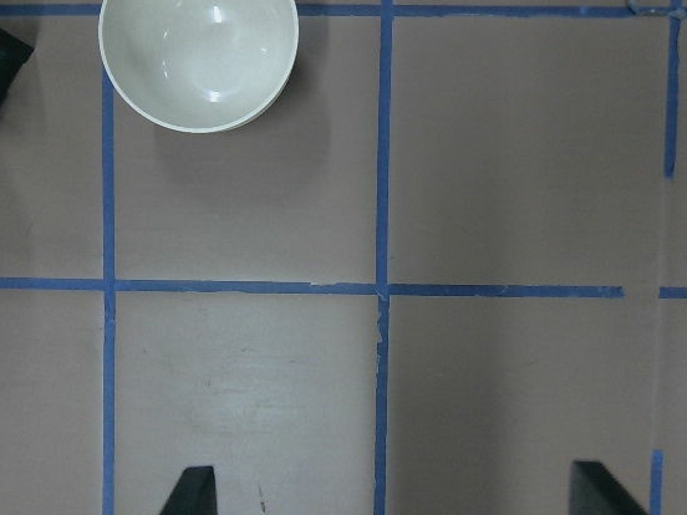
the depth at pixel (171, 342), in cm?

~50.5cm

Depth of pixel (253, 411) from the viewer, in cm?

~50.4cm

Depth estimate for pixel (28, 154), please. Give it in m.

~0.506m

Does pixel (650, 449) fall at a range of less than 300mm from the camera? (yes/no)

no

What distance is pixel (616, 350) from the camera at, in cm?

~49.5cm

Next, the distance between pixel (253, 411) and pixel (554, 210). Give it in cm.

~31.3cm

